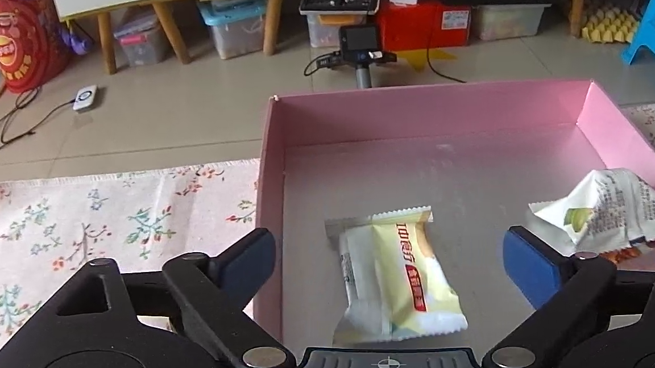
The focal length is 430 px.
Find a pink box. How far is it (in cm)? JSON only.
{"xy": [435, 106], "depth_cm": 30.2}
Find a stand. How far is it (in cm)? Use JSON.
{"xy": [359, 49], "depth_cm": 82.4}
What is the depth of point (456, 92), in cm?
29.9
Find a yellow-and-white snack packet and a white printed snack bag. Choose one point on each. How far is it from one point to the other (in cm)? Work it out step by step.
Yellow-and-white snack packet: at (398, 276), depth ≈ 20.7 cm
White printed snack bag: at (614, 214), depth ≈ 20.6 cm
Difference in the image plane ≈ 12.1 cm
Depth difference = 20.7 - 20.6 = 0.1 cm
Distance = √(difference in the image plane² + depth difference²) = √(12.1² + 0.1²) = 12.1 cm
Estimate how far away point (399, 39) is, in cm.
102.3
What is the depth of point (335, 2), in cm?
95.4
